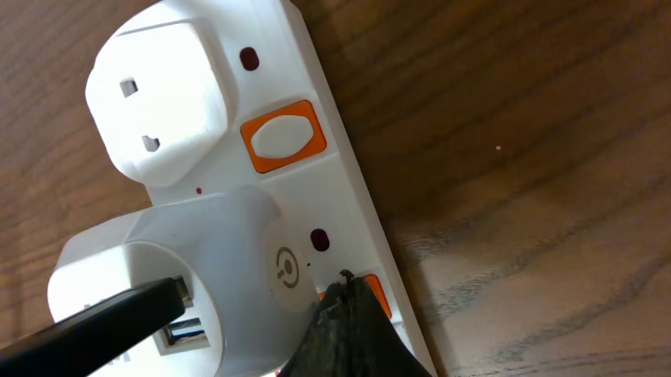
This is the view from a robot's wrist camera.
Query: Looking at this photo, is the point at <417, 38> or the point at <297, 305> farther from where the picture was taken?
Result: The point at <417, 38> is more distant.
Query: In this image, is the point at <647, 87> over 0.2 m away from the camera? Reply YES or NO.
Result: NO.
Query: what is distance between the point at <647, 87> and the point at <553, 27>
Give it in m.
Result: 0.029 m or so.
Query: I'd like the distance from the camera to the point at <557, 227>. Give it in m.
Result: Maybe 0.102 m.
